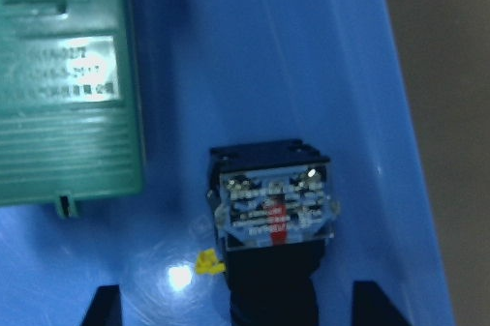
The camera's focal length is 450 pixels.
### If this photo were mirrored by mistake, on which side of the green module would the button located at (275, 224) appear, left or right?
Left.

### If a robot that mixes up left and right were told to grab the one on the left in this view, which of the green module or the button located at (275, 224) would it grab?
The button.

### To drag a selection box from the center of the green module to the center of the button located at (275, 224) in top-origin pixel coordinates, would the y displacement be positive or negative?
Positive.

